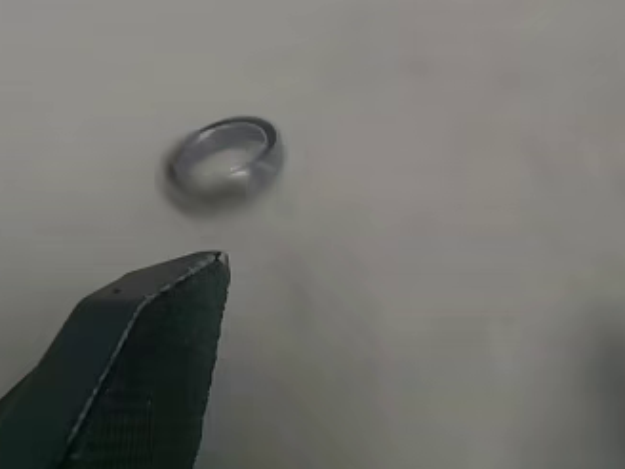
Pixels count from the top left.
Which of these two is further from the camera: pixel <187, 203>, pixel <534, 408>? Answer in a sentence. Comparing how far pixel <187, 203> and pixel <534, 408> are from the camera, the farther is pixel <187, 203>.
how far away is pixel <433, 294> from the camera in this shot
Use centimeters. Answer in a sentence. Pixel <433, 294> lies at roughly 11.8cm from the camera.
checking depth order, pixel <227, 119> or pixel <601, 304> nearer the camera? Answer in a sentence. Between pixel <227, 119> and pixel <601, 304>, the one that comes first in depth is pixel <601, 304>.
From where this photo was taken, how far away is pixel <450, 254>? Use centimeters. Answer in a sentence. From the lens, pixel <450, 254> is about 12.3cm away.
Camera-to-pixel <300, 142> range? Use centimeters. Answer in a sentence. In this image, the depth of pixel <300, 142> is roughly 14.0cm.
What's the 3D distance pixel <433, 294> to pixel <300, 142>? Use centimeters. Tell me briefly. Straight-line distance, pixel <433, 294> to pixel <300, 142>: 4.0cm.
